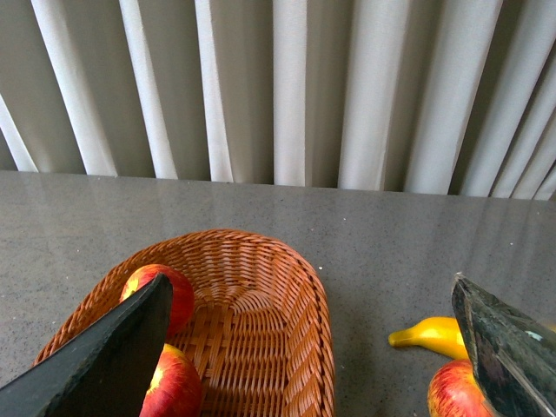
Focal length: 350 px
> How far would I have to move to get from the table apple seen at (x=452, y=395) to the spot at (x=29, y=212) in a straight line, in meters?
0.697 meters
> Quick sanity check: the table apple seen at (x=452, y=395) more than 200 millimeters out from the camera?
Yes
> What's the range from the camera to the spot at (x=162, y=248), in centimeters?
40.9 centimeters
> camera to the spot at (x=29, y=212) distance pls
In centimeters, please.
62.0 centimeters
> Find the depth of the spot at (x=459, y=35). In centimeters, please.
52.7 centimeters
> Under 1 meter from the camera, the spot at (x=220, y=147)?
Yes
